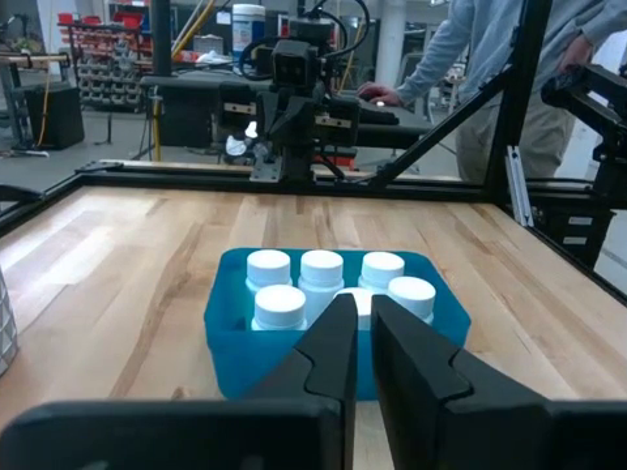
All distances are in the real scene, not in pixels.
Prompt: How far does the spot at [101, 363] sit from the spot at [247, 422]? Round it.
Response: Around 15 inches, point to point.

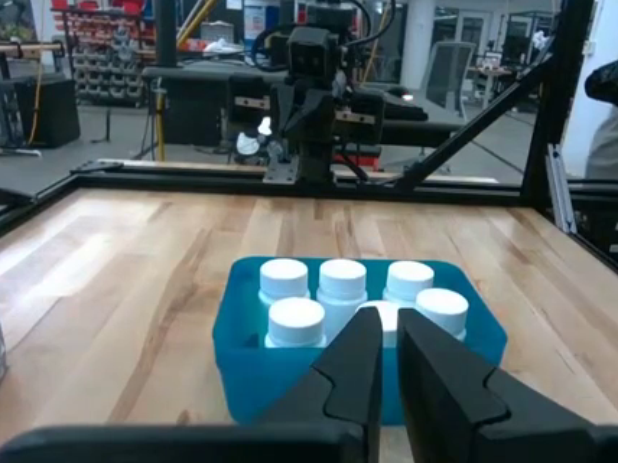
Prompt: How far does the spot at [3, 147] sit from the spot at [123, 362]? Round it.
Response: Around 161 inches, point to point.

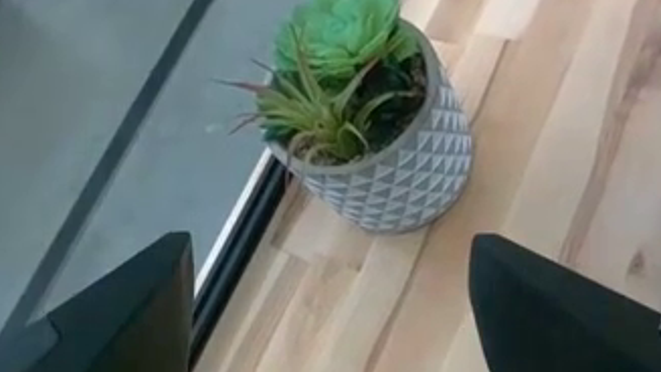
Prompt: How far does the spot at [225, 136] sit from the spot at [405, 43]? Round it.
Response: Around 54 inches, point to point.

